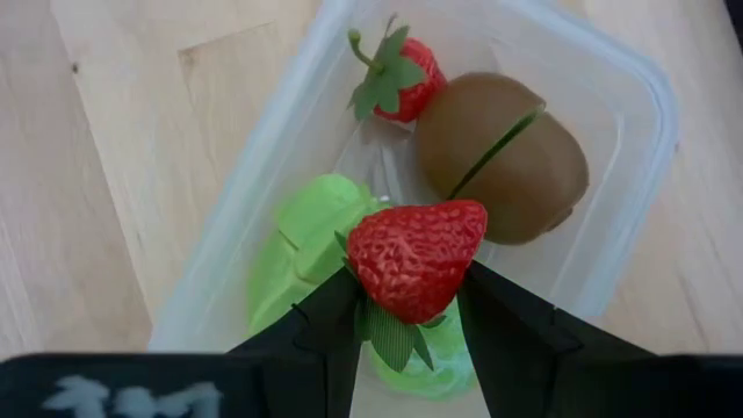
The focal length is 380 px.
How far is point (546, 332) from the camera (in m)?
0.06
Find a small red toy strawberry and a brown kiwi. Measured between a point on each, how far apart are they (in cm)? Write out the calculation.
Small red toy strawberry: at (403, 80), depth ≈ 13.8 cm
Brown kiwi: at (529, 185), depth ≈ 12.5 cm
Difference in the image plane ≈ 5.7 cm
Depth difference = 13.8 − 12.5 = 1.3 cm
Straight-line distance = √(difference in the image plane² + depth difference²) = √(5.7² + 1.3²) = 5.8 cm
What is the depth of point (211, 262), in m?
0.17
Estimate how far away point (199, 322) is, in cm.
16.6
